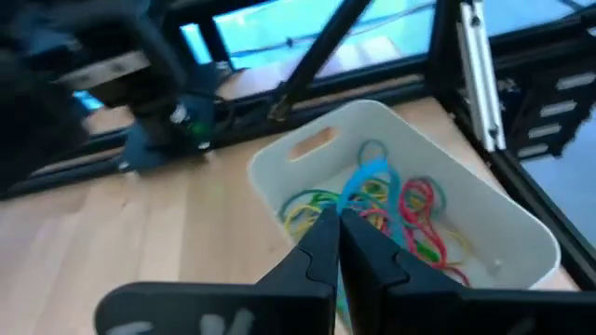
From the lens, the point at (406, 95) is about 378 mm away.
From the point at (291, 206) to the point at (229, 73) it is 268 mm.
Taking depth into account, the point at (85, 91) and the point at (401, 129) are 231 mm apart.
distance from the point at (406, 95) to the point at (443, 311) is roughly 376 mm
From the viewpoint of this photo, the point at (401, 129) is 260 mm away.
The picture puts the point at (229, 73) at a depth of 477 mm.
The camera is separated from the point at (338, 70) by 419 mm.
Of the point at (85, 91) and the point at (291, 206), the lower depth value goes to the point at (85, 91).
